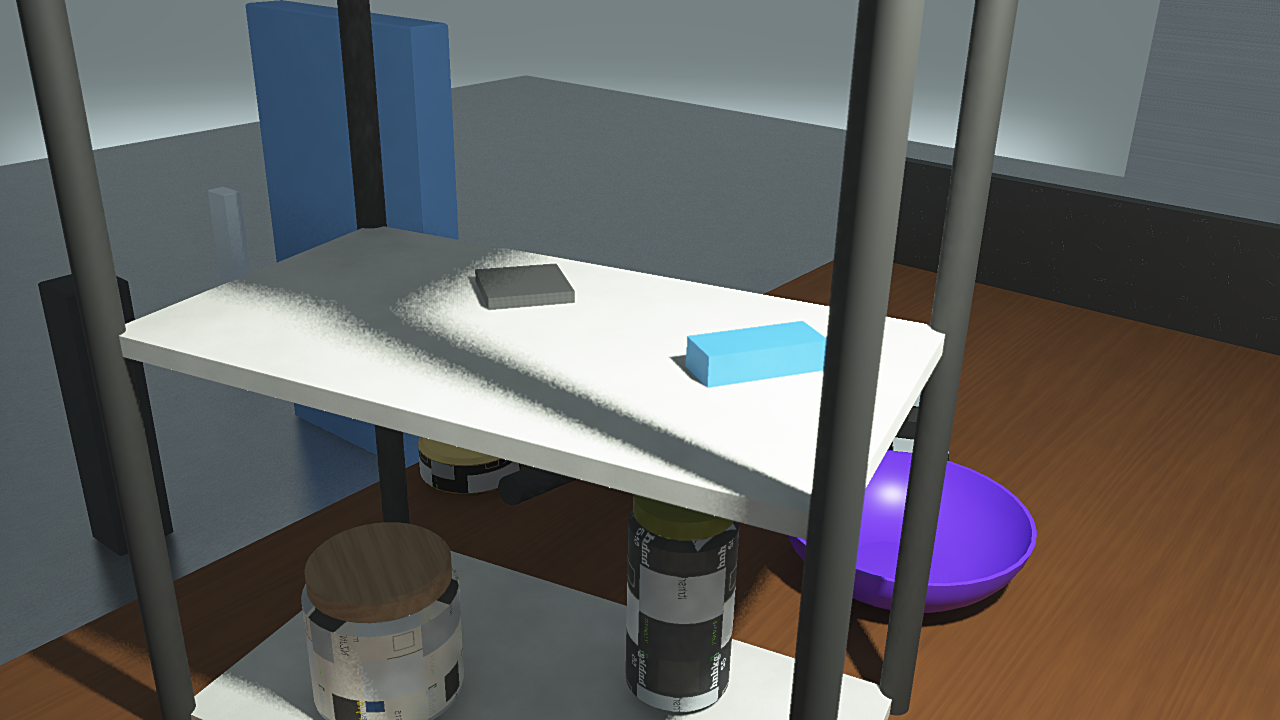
quick check: the tile near (524,286) or the block near (755,353) closer to cam?
=> block
Estimate depth: the jar near (679,604). Give it in inches. Just the number.
=> 24.2
Depth of the spot at pixel (338,421) from the viewer? Give it in inches. Just the number.
=> 97.8
Range to the spot at pixel (1146,232)? Give it in inches. Just the number.
=> 49.1
How far off is the spot at pixel (698,691) from whoever took this picture? Give it in inches. Just the number.
=> 25.3
distance from the spot at pixel (338,421) to the jar near (679,604)? Give it in inches. Just the number.
=> 78.6
Which sits in front relative to the camera, the spot at pixel (859,16) or the spot at pixel (258,701)?
=> spot at pixel (859,16)
the camera and the spot at pixel (1191,88) more than 200 inches apart?
=> no
